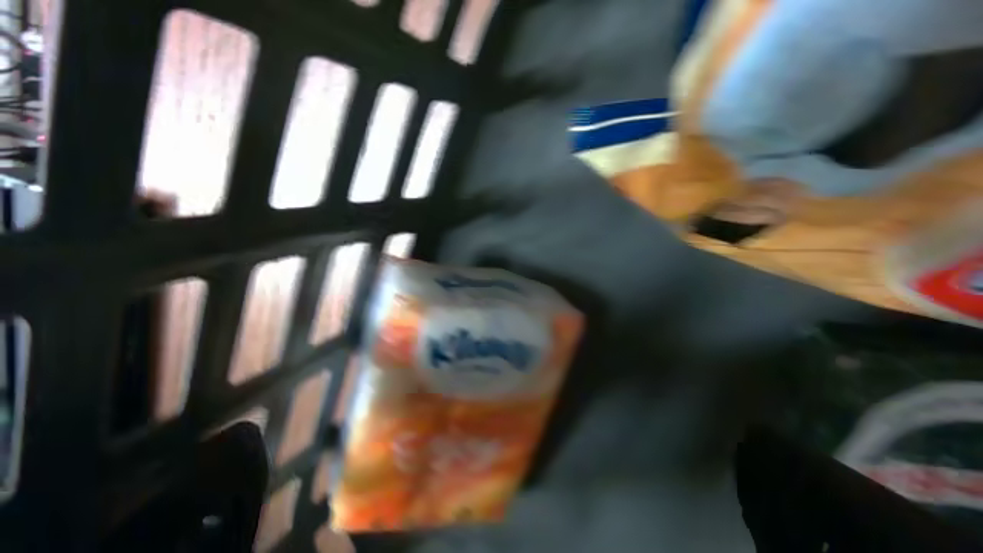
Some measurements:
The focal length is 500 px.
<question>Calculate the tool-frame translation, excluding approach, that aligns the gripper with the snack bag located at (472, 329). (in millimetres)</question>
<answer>Left by 4 millimetres, up by 9 millimetres</answer>
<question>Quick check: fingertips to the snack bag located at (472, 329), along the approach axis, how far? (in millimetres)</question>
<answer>Approx. 30 millimetres</answer>
